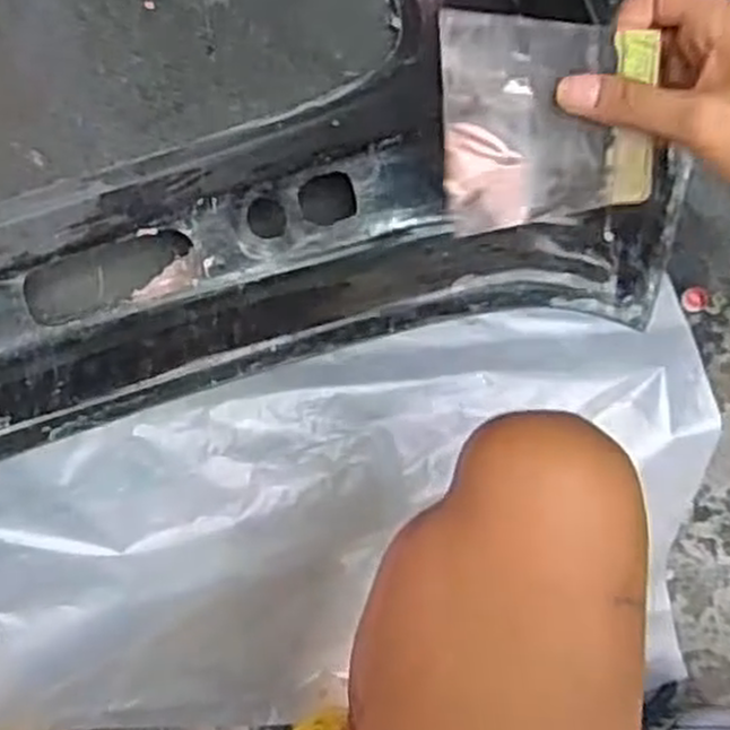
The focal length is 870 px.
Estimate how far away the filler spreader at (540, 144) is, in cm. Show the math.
Edge pixels: (506, 15), (506, 230)
True size ≈ 10.8 cm
Size in the image = 230 - 15 = 215 px
Depth = focal length * true size / size in the image = 870 * 10.8 / 215 = 43.7 cm
